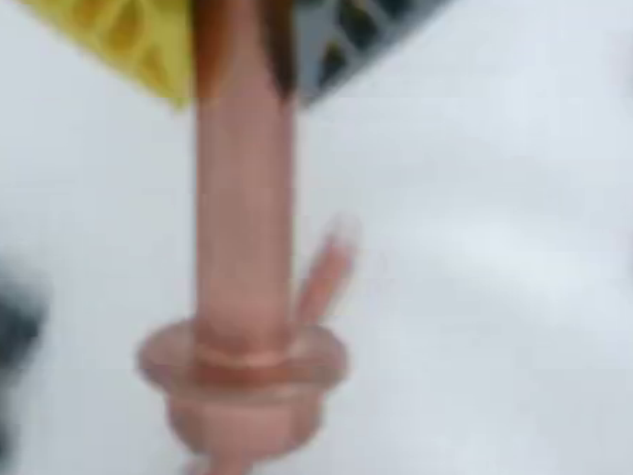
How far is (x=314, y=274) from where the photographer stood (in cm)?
33.1

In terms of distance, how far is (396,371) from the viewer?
0.326 m

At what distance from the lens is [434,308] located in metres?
0.333

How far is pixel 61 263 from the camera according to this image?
31.9 centimetres

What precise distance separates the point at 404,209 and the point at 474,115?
6.4 cm

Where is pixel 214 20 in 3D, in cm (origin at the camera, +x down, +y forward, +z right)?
(-3.1, 8.9, -1.4)

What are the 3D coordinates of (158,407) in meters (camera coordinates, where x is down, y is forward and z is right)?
(0.084, 0.314, -0.078)

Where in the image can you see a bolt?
[245, 248]

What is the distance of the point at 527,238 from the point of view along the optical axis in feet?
1.123

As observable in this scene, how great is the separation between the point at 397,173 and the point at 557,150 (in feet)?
0.274

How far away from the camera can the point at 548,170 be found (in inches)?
13.72

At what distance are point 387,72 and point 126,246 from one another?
0.167 metres

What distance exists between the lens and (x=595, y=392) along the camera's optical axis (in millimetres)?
333

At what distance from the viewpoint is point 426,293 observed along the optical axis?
33.4 centimetres

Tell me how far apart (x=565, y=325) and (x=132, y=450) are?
223 millimetres
